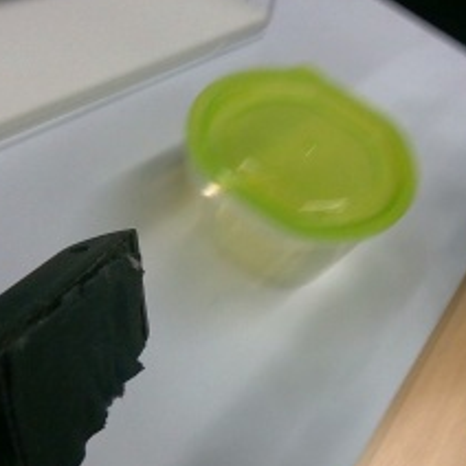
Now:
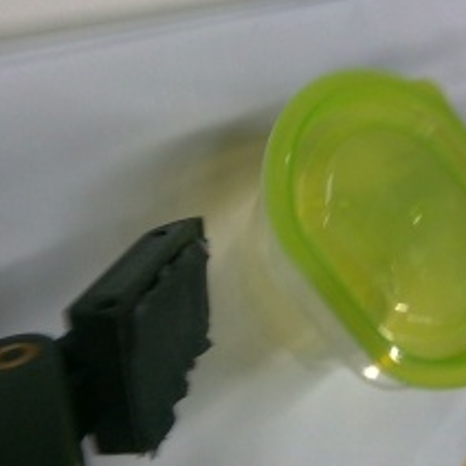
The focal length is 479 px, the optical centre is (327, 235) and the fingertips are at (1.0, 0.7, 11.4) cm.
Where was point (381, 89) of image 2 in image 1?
[262, 80]
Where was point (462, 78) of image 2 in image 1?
[369, 75]
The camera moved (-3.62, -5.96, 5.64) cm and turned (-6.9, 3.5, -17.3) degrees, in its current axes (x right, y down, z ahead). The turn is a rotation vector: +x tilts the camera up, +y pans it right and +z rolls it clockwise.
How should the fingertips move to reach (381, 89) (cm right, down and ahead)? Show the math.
In image 1: (262, 80)
Lens distortion: small
Without the rotation = (262, 80) rotated by (6.9, -3.5, 17.3) degrees = (289, -5)
Disparity in y = -5 - 89 = -94 px
Pixels from centre = -5 - 235 = -240 px
Depth = (focal length · move down - pixels from centre · move ahead) / disparity = (479 · (-5.96) - (-240) · 5.64) / (-94) = (-2854.84 - (-1353.6)) / (-94) = -1501.24 / (-94) = 16.0 cm
Right of the camera = (x - centre x) · depth / focal length = (381 - 327) · 16.0 / 479 = 1.8 cm
Down from the camera = (y - centre y) · depth / focal length = (89 - 235) · 16.0 / 479 = -4.9 cm
From the fingertips = (right, down, depth) - fingertips = (1.8, -4.9, 16.0) - (1.0, 0.7, 11.4) = (0.8, -5.6, 4.6) cm
Between the fingers? no
